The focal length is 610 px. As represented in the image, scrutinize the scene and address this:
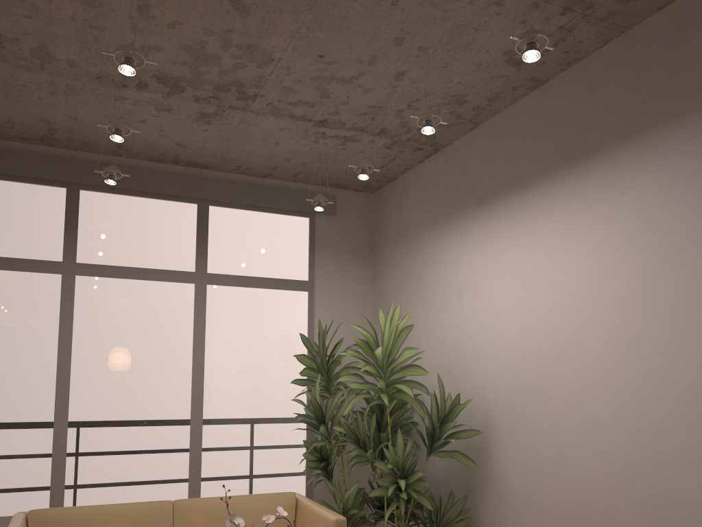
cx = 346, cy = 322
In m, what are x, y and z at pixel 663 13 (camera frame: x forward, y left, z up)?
(2.95, -1.55, 1.50)

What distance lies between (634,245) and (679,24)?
3.43 ft

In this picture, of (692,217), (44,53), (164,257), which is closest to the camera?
(692,217)

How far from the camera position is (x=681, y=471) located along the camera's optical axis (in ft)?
9.02

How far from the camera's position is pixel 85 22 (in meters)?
3.10

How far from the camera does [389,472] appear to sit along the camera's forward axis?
3856 millimetres

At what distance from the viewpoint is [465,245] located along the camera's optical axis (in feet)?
14.4

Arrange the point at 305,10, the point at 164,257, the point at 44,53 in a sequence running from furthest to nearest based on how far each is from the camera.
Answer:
the point at 164,257
the point at 44,53
the point at 305,10

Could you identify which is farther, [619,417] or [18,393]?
[18,393]

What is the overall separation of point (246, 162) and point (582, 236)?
2868 millimetres

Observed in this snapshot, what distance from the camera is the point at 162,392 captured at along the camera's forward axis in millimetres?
4928

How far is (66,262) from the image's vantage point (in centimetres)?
472

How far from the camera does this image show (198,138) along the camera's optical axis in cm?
458

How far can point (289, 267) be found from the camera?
17.9 ft

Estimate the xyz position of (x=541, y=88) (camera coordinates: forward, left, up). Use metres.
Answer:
(3.73, -1.20, 1.44)

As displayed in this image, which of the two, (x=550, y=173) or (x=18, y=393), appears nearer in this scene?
(x=550, y=173)

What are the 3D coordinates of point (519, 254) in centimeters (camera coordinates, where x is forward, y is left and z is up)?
(384, -110, 43)

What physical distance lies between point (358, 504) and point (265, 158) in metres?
2.85

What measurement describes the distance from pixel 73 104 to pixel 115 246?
1199mm

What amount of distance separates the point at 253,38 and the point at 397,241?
2469mm

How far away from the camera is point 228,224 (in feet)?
17.3

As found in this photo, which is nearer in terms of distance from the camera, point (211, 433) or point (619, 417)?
point (619, 417)

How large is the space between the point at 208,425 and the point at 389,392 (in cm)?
177
